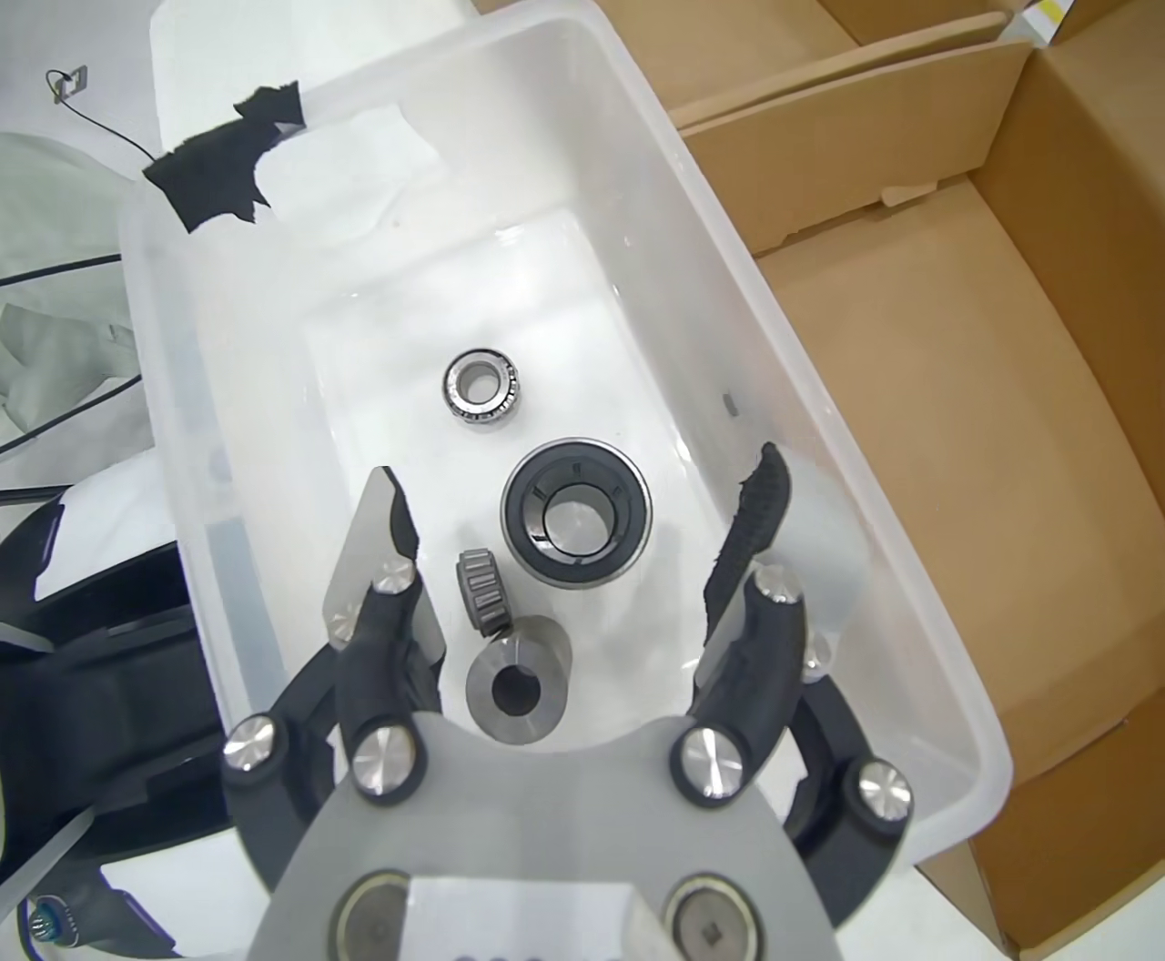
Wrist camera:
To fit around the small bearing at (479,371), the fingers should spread 3.7 centimetres.
